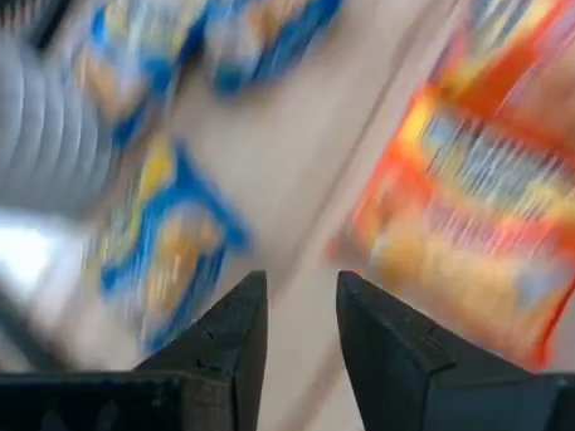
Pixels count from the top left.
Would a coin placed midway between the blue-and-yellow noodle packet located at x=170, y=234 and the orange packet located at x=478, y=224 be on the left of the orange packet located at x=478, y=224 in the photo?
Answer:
yes
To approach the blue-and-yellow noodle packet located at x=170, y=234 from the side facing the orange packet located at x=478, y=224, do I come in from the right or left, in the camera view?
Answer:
right
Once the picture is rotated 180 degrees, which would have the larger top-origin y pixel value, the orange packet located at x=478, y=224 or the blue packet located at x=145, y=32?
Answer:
the blue packet
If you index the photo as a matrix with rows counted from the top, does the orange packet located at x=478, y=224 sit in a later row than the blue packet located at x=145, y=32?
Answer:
yes
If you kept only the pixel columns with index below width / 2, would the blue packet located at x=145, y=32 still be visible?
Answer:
yes
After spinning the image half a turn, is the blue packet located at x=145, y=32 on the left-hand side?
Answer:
no
